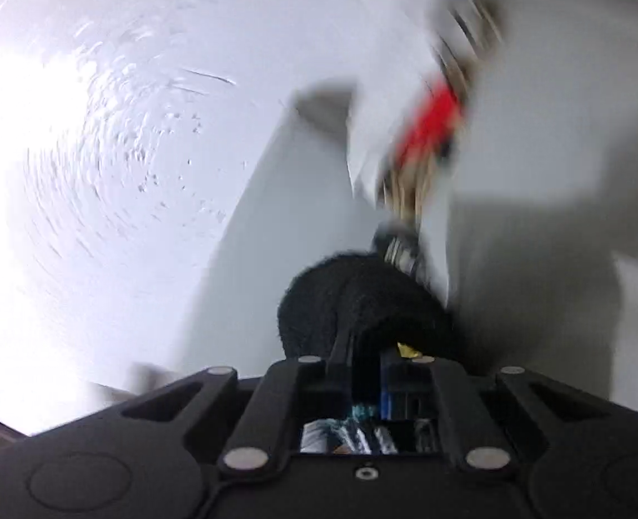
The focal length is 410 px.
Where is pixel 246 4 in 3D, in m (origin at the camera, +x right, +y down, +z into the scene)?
(-0.120, -0.382, 0.540)

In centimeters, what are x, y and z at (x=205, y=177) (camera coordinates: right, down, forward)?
(-20.4, -14.2, 71.0)

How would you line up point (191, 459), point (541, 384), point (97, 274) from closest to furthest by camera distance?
point (191, 459), point (541, 384), point (97, 274)

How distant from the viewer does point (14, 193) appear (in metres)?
0.765

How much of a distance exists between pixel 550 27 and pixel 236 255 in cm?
55.9

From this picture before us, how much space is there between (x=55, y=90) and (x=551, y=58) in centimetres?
79.2

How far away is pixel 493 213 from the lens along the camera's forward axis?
294 mm

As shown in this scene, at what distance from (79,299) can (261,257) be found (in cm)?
59.8

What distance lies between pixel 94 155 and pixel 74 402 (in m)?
0.919

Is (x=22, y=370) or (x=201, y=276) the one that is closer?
(x=201, y=276)

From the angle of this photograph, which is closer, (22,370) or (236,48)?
(236,48)

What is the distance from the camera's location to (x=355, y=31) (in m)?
0.545

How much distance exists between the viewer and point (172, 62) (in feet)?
1.968

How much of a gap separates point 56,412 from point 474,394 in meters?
1.604

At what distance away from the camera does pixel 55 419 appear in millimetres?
1246

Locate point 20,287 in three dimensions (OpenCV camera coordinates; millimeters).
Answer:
(-829, 85, 933)

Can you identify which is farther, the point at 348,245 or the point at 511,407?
the point at 348,245

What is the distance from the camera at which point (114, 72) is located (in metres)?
0.610

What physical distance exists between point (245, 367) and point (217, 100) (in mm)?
481

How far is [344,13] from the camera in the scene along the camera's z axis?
0.533 m

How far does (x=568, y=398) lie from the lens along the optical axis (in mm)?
70

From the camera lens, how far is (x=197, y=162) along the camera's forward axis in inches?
27.42

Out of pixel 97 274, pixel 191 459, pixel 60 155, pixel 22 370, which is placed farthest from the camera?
pixel 22 370
